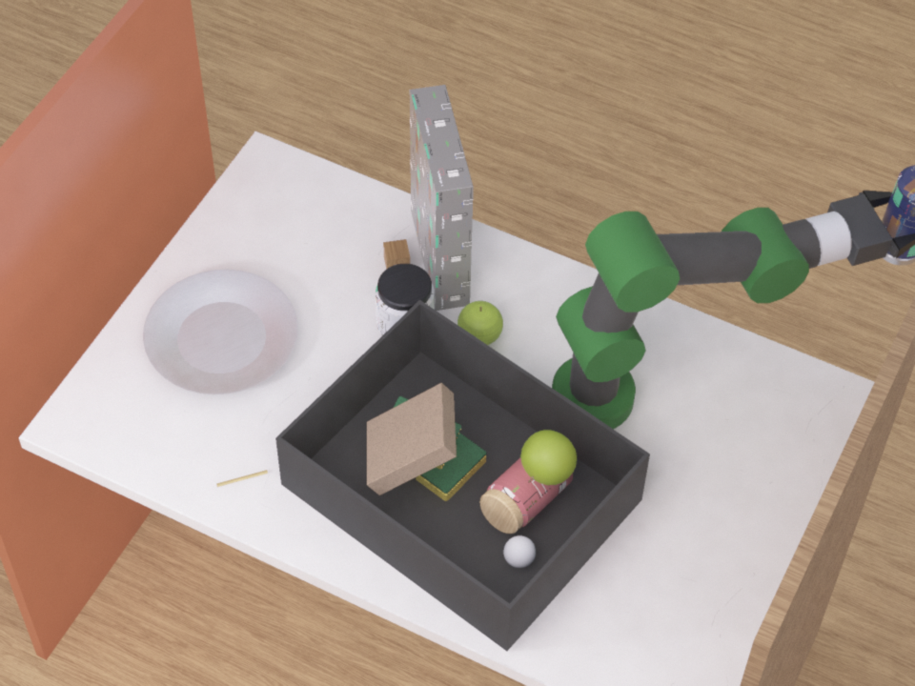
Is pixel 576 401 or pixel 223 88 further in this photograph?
pixel 223 88

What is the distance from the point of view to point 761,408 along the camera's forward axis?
2.737 m

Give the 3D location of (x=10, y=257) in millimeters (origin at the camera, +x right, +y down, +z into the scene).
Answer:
(-626, -119, 2678)

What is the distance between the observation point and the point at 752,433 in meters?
2.713

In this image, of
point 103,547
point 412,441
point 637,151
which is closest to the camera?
point 412,441

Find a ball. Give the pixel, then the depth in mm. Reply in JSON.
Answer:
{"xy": [519, 552], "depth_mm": 2548}

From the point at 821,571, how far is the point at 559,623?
0.353 meters

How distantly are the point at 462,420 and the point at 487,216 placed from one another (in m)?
1.283

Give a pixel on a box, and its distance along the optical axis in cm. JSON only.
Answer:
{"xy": [440, 195], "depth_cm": 261.6}

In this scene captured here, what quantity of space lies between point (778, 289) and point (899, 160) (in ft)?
5.069

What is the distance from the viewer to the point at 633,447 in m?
2.556

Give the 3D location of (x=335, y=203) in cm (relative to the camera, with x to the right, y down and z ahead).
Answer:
(-18.7, -21.5, 294.8)

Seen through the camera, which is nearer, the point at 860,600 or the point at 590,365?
the point at 590,365

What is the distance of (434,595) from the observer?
2.548m

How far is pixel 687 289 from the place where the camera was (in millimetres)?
3840

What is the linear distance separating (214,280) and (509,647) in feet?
2.398

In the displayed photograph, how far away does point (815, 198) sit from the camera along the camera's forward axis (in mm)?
3981

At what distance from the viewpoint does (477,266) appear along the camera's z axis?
9.449 feet

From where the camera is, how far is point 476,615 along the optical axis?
2.498 m
